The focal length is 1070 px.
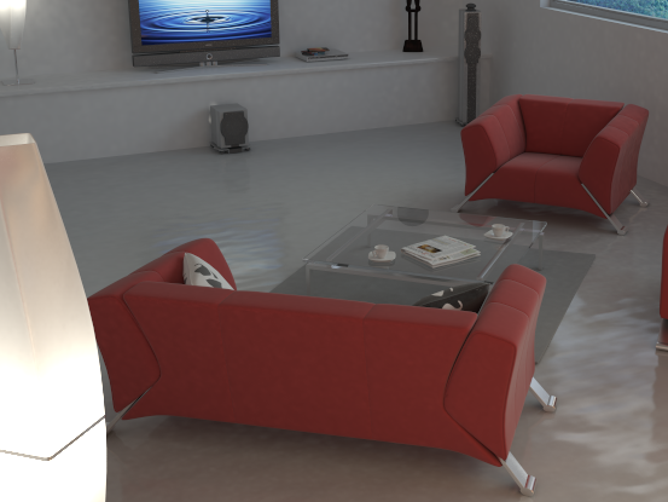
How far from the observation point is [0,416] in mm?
2610

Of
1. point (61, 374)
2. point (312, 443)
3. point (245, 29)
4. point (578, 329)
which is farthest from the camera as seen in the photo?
point (245, 29)

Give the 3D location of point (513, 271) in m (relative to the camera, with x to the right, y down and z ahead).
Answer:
(0.79, 0.09, 4.67)

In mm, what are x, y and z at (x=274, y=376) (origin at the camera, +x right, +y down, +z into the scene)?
(-233, 502, 4383)

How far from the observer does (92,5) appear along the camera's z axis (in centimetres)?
959

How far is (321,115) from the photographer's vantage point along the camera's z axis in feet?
33.1

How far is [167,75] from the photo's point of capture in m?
9.52

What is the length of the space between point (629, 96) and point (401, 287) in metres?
3.30

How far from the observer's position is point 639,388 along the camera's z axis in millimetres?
5071

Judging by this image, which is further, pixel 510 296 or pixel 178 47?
pixel 178 47

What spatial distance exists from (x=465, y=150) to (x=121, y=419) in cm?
361

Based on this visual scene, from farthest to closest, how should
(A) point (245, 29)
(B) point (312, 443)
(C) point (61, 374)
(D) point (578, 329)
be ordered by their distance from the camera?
(A) point (245, 29) → (D) point (578, 329) → (B) point (312, 443) → (C) point (61, 374)

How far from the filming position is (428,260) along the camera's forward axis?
19.3 feet

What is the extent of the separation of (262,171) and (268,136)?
1092 mm

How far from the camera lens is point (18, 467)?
8.66 ft

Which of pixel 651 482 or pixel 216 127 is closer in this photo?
pixel 651 482

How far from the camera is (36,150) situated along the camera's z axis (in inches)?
97.3

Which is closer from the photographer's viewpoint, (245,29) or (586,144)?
(586,144)

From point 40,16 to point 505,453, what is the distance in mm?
6762

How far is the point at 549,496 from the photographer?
13.9ft

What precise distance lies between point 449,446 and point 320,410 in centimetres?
54

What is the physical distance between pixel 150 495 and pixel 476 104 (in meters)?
6.68

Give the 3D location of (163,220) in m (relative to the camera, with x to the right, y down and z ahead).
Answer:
(-1.19, -0.22, 7.73)
